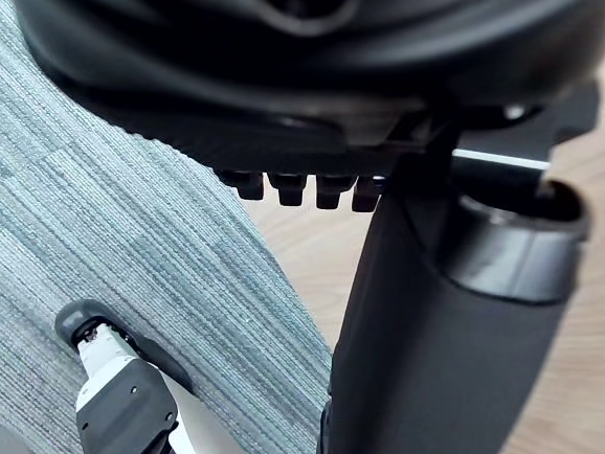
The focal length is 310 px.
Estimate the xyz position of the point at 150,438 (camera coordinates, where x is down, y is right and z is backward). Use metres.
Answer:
(0.151, -0.109, -0.217)

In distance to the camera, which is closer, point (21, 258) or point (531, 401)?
point (531, 401)

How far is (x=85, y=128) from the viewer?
1.537 ft

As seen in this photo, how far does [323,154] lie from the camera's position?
6.5cm

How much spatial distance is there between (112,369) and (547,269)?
1.150 ft

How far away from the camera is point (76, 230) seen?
17.19 inches

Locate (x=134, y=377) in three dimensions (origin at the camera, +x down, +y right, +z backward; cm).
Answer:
(13.0, -14.5, -26.8)

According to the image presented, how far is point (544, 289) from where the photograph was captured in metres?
0.037

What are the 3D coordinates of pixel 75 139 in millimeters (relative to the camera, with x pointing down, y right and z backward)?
(-124, -322, -462)

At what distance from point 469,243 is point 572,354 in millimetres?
172

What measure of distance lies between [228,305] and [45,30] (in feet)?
1.519

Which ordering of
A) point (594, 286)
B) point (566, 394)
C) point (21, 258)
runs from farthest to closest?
point (21, 258), point (566, 394), point (594, 286)

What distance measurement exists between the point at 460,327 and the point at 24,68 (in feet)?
2.091

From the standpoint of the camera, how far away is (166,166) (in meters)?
0.494

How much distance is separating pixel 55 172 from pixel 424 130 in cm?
53.6

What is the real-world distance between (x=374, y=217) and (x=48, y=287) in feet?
1.630

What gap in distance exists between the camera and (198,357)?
445 millimetres

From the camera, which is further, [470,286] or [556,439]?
[556,439]

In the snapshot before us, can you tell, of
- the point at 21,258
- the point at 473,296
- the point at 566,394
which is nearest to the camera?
the point at 473,296

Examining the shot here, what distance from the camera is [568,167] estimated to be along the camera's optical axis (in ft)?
0.381

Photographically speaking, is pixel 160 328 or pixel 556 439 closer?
pixel 556 439

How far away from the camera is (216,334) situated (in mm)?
461

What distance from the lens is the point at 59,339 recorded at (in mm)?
401
